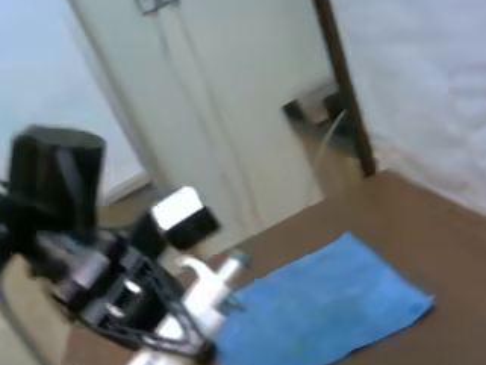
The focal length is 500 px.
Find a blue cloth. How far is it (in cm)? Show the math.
Pixel: (333, 302)
Edge pixels: (220, 363), (392, 270)
Apparent size = sqrt((392 - 220)^2 + (363 - 270)^2) = 196 px
Actual size ≈ 30.3 cm
Depth = focal length * actual size / apparent size = 500 * 30.3 / 196 = 77.3 cm
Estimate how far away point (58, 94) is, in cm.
146.8
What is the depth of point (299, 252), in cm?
95.5
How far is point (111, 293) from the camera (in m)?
0.371
